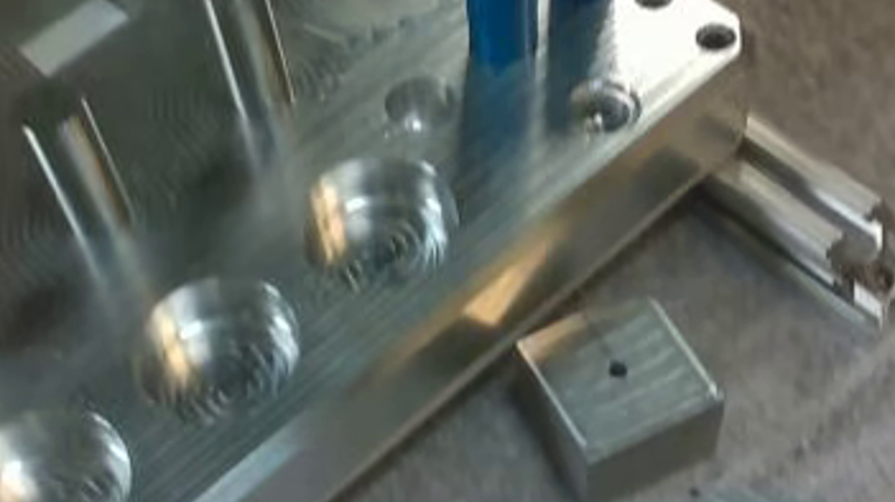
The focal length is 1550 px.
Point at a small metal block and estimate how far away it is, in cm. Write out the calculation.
Location: (623, 406)
Edge pixels: (579, 313), (661, 478)
Span in the image = sqrt((661 - 579)^2 + (478 - 313)^2) = 184 px
True span: about 4.7 cm
Distance = focal length * true span / span in the image = 1550 * 4.7 / 184 = 39.6 cm
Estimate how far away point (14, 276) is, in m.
0.392
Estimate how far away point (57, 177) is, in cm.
37.6
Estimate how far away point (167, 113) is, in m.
0.416
